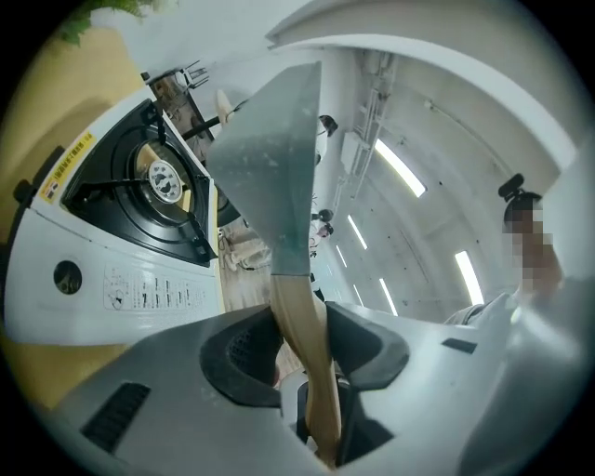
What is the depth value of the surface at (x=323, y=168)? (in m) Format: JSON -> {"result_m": 3.67}
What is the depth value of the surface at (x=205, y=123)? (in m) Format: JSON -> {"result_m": 0.99}
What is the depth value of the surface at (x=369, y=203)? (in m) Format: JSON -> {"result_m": 3.72}
